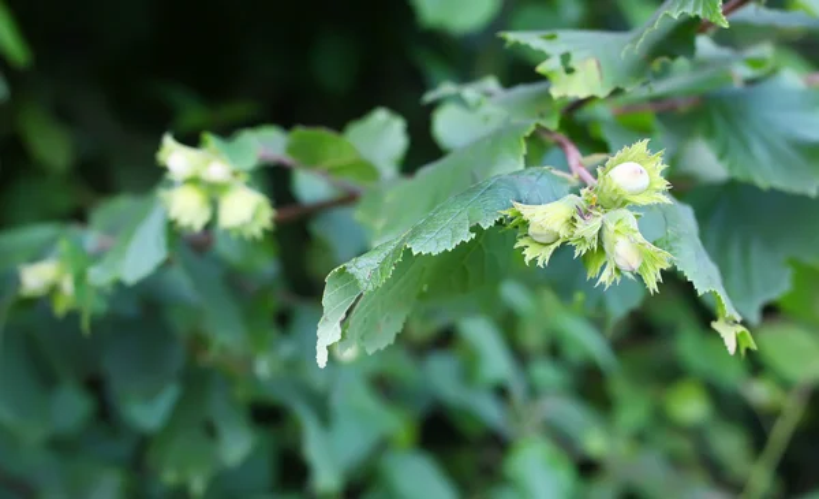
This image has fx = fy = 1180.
how far away is the young nut at (189, 207) from the camera in this shot
No need to be exact.
=> 48 cm.
Of the spot at pixel (223, 172) and the cluster of nuts at (601, 220), which lies nearer to the camera?
=> The cluster of nuts at (601, 220).
Quick one: the spot at pixel (58, 361) or the spot at pixel (613, 205), which is farther out from the camera?
=> The spot at pixel (58, 361).
distance camera the green leaf at (418, 245)
No need to be exact.
=> 34 cm.
What is the depth value of the spot at pixel (41, 375)? No need to be exact.
=> 64 cm.
need distance the young nut at (189, 207) to the cluster of nuts at (601, 220)
No need to be exact.
=> 20 cm.
